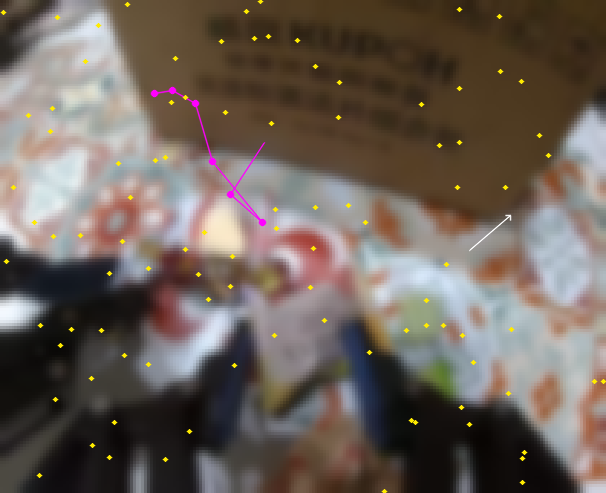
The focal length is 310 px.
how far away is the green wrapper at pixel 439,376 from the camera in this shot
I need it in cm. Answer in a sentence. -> I'd estimate 12.0 cm.
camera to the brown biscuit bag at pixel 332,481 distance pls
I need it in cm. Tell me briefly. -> Roughly 8.0 cm from the viewpoint.
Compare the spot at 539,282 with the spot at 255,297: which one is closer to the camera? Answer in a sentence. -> That would be the spot at 255,297.
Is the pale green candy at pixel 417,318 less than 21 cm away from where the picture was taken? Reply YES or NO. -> YES
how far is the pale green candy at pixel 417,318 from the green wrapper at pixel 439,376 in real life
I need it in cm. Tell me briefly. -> Best guess: 3.0 cm.
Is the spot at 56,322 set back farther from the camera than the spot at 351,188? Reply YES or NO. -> NO
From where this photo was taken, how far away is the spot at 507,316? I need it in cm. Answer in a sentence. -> The spot at 507,316 sits about 13.8 cm away.
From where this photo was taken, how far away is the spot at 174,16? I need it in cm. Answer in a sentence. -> The depth is 9.9 cm.
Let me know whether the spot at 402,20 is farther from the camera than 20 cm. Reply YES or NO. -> NO
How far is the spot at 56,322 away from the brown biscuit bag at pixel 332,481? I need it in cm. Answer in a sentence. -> It comes to 11.4 cm.
